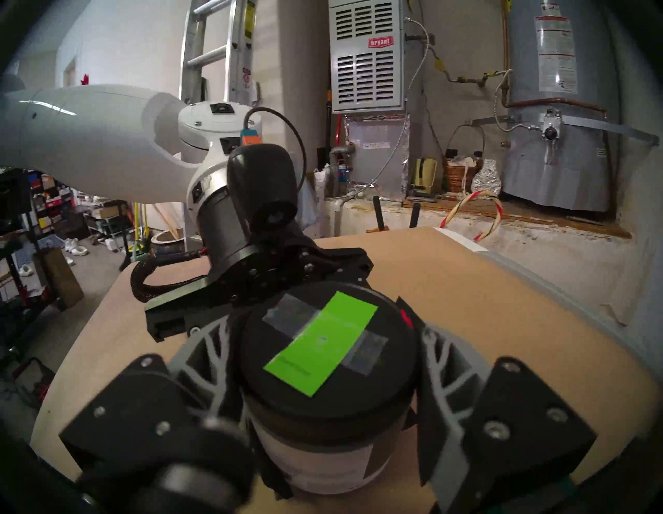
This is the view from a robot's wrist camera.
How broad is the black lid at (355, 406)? 0.061m.
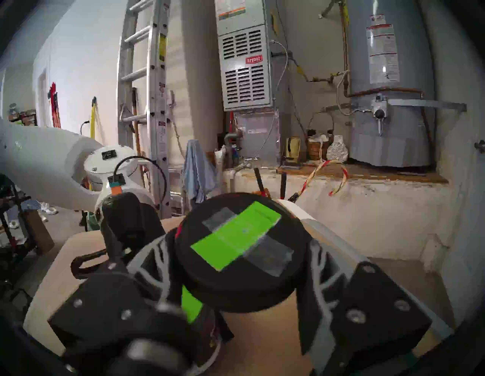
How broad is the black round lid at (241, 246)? 0.065m.
